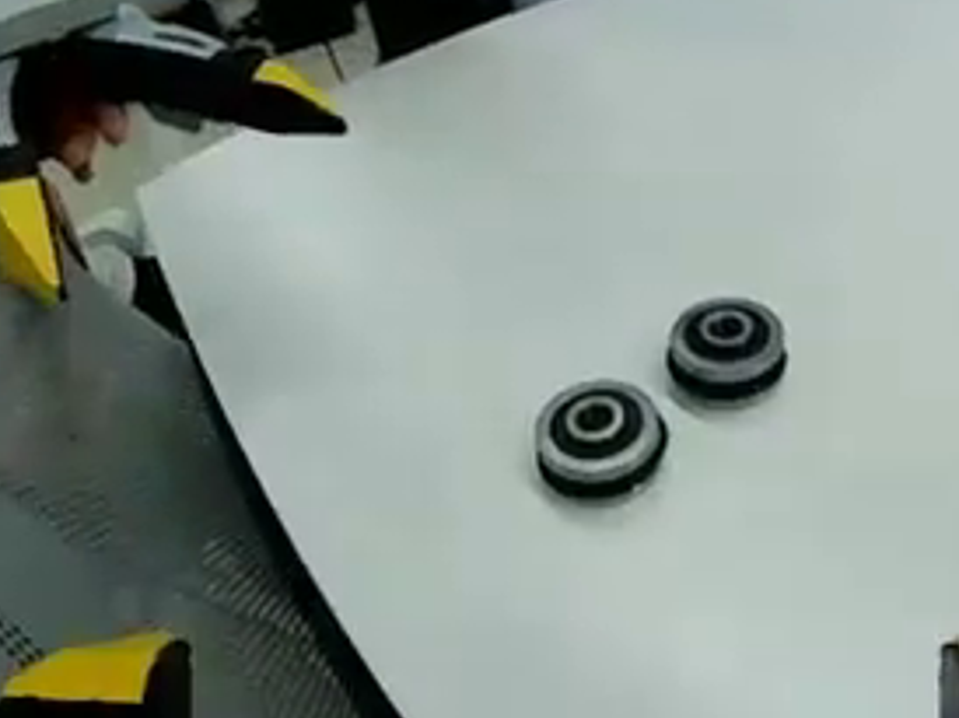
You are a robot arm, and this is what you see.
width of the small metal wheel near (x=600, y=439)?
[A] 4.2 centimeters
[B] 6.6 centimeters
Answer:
A
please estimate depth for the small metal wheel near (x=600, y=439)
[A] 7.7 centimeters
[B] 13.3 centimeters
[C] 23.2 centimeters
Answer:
C
